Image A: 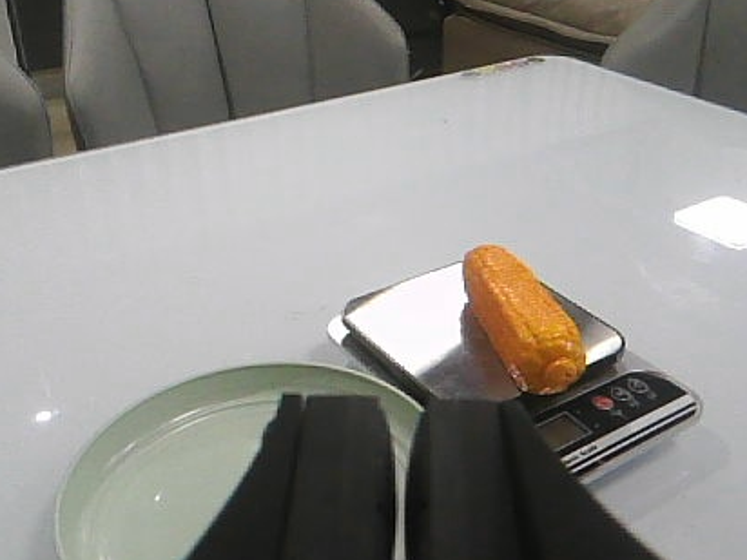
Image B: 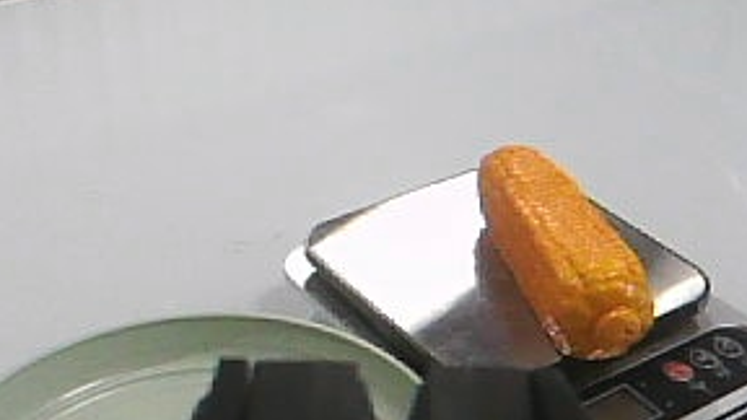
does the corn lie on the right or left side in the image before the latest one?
Right.
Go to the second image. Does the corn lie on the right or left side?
Right.
